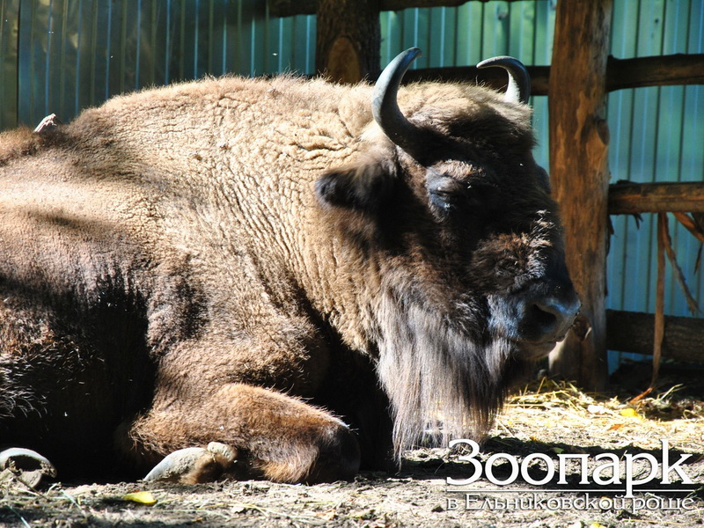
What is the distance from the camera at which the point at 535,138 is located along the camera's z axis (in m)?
7.63

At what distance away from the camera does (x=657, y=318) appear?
42.0ft

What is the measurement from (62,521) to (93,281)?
2091 millimetres

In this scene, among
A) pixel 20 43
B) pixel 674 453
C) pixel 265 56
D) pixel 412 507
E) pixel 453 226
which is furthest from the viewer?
pixel 265 56

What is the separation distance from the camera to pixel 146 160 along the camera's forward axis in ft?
25.2

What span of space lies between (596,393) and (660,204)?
61.4 inches

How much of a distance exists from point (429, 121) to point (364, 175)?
0.42 metres

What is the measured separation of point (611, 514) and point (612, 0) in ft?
22.8

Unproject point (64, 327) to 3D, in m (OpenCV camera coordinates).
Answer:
(-1.21, 0.27, 6.70)

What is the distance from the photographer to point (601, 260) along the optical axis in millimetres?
12609

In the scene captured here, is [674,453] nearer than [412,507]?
No

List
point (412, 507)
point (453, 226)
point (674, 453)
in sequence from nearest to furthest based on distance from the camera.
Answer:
point (412, 507), point (453, 226), point (674, 453)

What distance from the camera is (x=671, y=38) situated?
15203 mm

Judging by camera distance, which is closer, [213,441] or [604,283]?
[213,441]

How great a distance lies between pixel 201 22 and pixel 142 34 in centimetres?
75

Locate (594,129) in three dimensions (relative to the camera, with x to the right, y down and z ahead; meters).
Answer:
(1.85, -1.02, 12.17)

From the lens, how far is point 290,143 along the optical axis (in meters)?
7.78

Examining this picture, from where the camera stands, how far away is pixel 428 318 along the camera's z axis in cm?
718

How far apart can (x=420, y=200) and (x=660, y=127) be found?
868 cm

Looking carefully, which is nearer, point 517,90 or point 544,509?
point 544,509

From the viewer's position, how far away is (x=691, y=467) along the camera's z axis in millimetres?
7812

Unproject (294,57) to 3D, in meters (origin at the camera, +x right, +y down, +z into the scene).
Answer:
(-0.53, -1.90, 14.73)

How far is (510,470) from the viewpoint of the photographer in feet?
25.0
